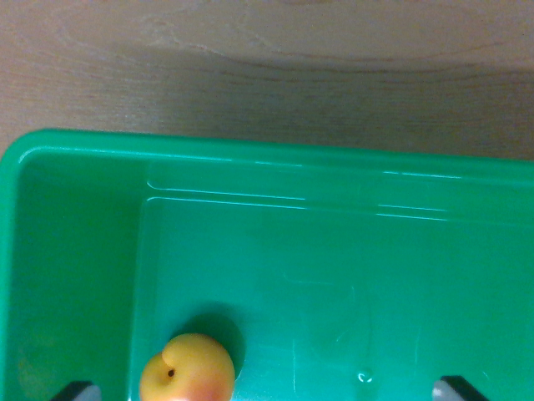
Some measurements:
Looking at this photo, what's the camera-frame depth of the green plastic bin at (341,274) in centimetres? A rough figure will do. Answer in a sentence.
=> The depth is 36 cm.
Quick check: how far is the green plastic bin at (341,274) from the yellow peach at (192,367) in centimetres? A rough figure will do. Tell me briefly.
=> About 12 cm apart.
